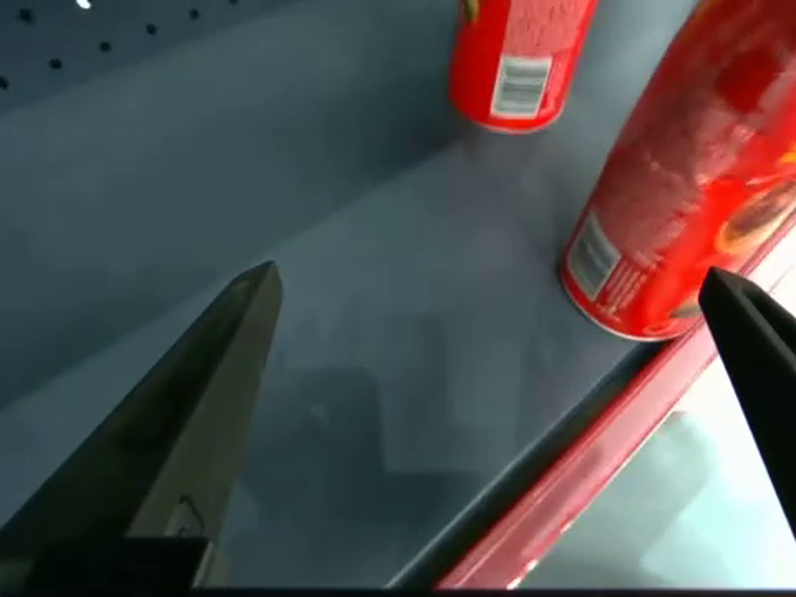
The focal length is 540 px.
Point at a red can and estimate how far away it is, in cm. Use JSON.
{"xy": [523, 35], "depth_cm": 24.3}
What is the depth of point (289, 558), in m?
0.179
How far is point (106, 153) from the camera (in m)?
0.264
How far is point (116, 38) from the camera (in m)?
0.284
